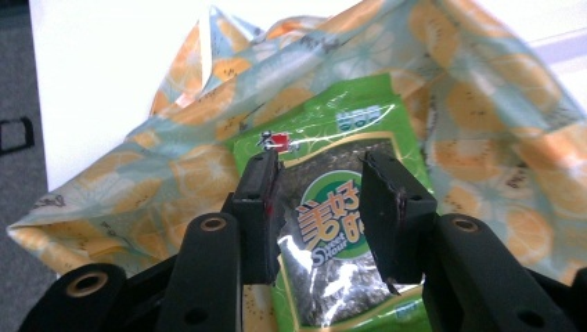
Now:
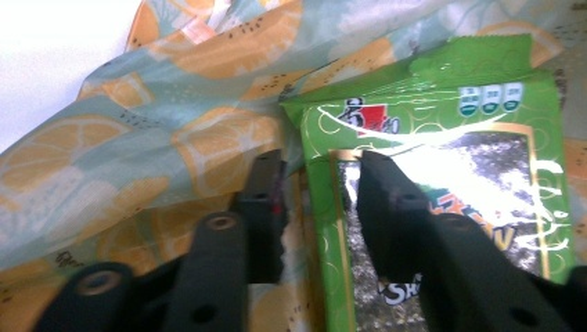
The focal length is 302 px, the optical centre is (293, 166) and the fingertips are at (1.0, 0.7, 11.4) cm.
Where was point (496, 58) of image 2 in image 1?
[365, 92]
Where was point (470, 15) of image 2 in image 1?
[356, 69]
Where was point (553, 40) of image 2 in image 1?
[417, 77]
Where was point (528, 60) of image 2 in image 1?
[390, 90]
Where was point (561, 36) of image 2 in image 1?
[422, 74]
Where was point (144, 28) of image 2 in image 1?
[160, 105]
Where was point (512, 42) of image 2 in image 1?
[376, 80]
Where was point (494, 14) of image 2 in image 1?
[372, 66]
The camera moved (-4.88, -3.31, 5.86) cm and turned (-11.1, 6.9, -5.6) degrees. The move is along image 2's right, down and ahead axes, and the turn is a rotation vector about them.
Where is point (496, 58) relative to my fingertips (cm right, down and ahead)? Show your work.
Same point in image 1: (365, 92)
Lens distortion: small
Corrected for the turn = (365, 92) rotated by (11.1, -6.9, 5.6) degrees = (341, 35)
Disparity in x = 341 - 496 = -155 px
Pixels from centre = 341 - 293 = 48 px
Depth = (focal length × move right - pixels from centre × move ahead) / disparity = (302 × (-4.88) - 48 × 5.86) / (-155) = (-1473.76 - 281.28) / (-155) = -1755.04 / (-155) = 11.3 cm
Right of the camera = (x - centre x) × depth / focal length = (496 - 293) × 11.3 / 302 = 7.6 cm
Down from the camera = (y - centre y) × depth / focal length = (58 - 166) × 11.3 / 302 = -4.0 cm
From the fingertips = (right, down, depth) - fingertips = (7.6, -4.0, 11.3) - (1.0, 0.7, 11.4) = (6.6, -4.7, -0.1) cm
Would the fingertips close on that exact spot? no
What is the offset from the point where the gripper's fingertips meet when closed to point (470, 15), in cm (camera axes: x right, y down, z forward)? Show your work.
Same point in image 1: (356, 69)
Lens distortion: small
Corrected for the turn = (356, 69) rotated by (11.1, -6.9, 5.6) degrees = (335, 8)
Disparity in x = 335 - 470 = -135 px
Pixels from centre = 335 - 293 = 42 px
Depth = (focal length × move right - pixels from centre × move ahead) / disparity = (302 × (-4.88) - 42 × 5.86) / (-135) = (-1473.76 - 246.12) / (-135) = -1719.88 / (-135) = 12.7 cm
Right of the camera = (x - centre x) × depth / focal length = (470 - 293) × 12.7 / 302 = 7.4 cm
Down from the camera = (y - centre y) × depth / focal length = (15 - 166) × 12.7 / 302 = -6.3 cm
From the fingertips = (right, down, depth) - fingertips = (7.4, -6.3, 12.7) - (1.0, 0.7, 11.4) = (6.4, -7.0, 1.3) cm
Would the fingertips close on that exact spot? no
